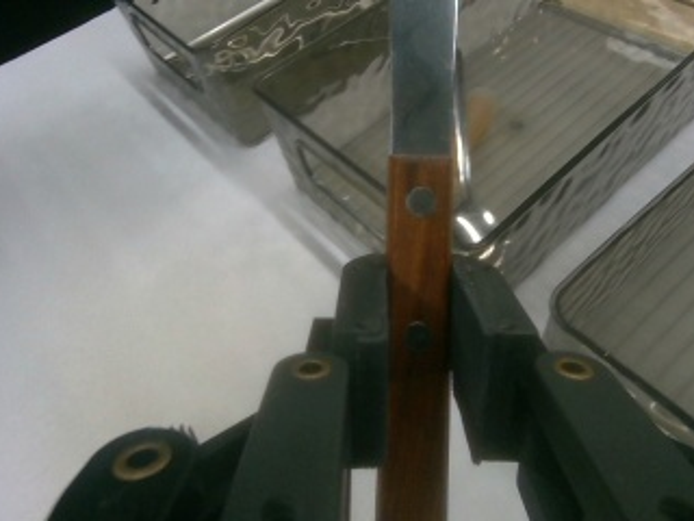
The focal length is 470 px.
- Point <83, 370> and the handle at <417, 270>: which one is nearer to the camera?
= handle at <417, 270>
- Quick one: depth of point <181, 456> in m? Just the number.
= 0.059
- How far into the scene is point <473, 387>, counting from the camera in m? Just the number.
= 0.075
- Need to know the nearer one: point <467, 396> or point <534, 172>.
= point <467, 396>
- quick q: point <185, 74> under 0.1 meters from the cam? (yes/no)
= no
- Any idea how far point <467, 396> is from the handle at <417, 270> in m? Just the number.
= 0.023
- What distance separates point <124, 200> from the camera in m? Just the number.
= 0.327
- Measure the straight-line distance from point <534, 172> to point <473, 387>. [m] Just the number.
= 0.231
